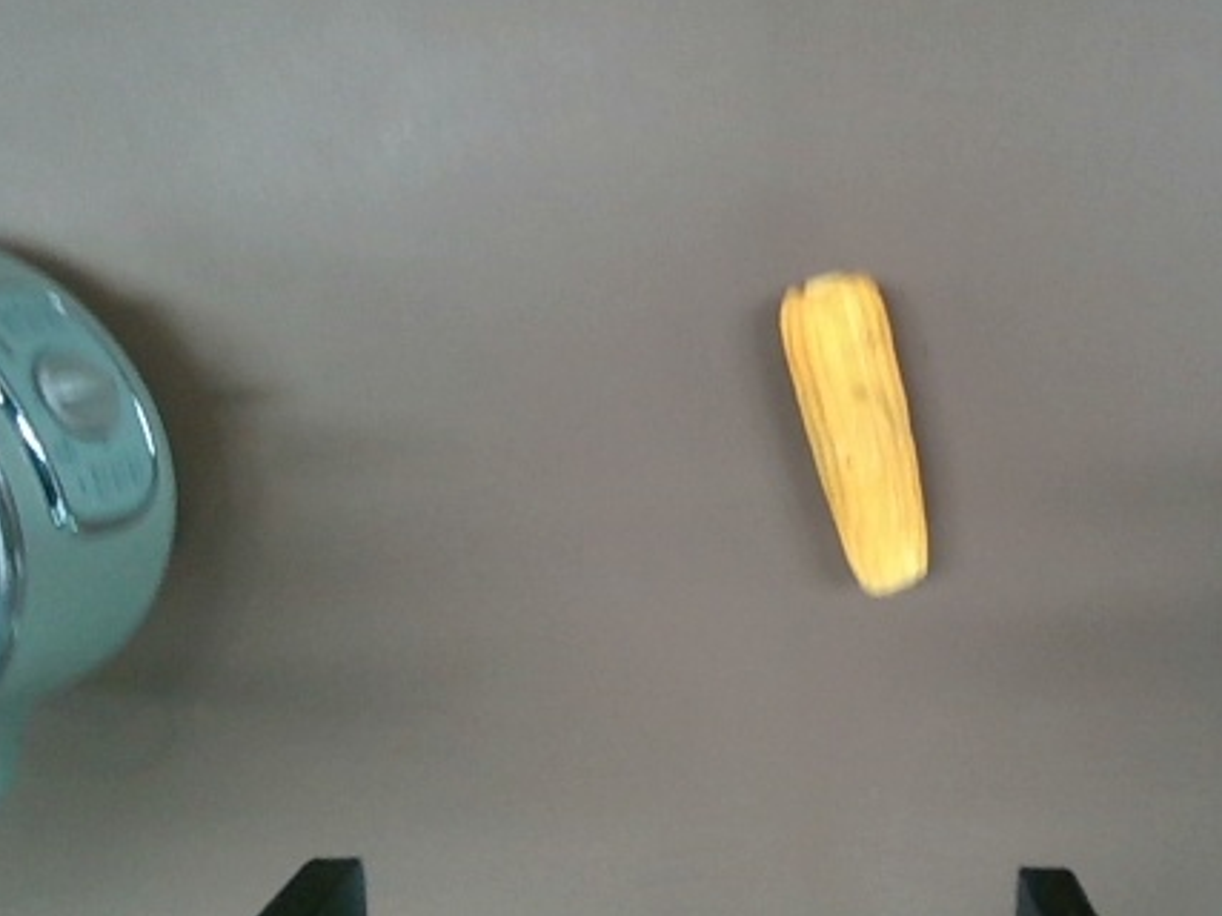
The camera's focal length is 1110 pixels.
Input: What's the physical length of the corn in cm?
Output: 15.8 centimetres
Input: How broad is the corn in cm?
Output: 4.8 centimetres
Input: Give the depth of the corn relative to the camera. Report lengths in cm.
Output: 51.5 centimetres
